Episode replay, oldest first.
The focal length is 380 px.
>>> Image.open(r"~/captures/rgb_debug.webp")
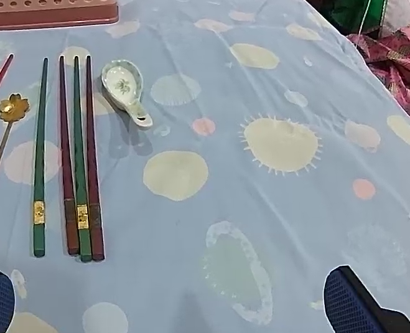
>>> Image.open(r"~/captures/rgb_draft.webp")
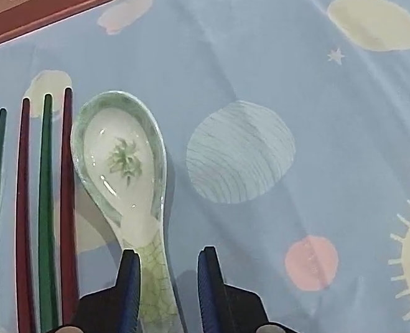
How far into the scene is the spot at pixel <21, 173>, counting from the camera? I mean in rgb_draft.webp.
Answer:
17.7cm
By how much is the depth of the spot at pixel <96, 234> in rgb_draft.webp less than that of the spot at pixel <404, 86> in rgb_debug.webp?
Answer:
75.0cm
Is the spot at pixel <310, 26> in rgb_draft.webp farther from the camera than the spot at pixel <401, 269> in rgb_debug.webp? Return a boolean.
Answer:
false
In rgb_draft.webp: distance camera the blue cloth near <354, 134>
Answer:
15.4cm
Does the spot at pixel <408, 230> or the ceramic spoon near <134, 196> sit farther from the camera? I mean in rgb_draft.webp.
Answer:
the ceramic spoon near <134, 196>
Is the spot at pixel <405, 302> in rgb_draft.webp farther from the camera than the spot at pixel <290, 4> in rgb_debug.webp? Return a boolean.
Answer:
false
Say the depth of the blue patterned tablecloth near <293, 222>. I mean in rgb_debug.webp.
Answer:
25.6cm
